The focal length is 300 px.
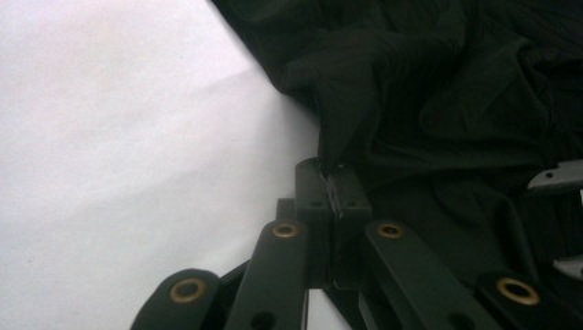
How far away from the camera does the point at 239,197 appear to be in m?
0.117

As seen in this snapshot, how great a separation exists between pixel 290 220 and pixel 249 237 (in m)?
0.044

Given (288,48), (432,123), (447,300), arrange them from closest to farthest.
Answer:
(447,300) < (288,48) < (432,123)

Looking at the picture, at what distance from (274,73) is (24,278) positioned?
10.9 centimetres

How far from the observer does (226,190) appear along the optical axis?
11.6 centimetres

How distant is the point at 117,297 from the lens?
93 mm

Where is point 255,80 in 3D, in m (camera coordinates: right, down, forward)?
(-0.017, -0.039, 0.136)

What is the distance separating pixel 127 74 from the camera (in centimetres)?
11.5

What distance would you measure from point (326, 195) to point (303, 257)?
0.090 ft

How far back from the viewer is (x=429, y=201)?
0.476ft

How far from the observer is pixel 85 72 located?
4.33 inches

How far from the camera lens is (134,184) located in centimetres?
10.4

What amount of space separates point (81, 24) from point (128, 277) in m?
0.097

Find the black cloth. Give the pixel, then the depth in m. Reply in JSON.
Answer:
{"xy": [425, 88], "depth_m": 0.169}

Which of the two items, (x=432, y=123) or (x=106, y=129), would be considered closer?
(x=106, y=129)

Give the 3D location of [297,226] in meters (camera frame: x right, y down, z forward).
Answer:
(0.001, 0.015, 0.072)

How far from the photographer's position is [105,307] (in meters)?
0.091

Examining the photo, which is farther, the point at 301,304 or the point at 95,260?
the point at 95,260
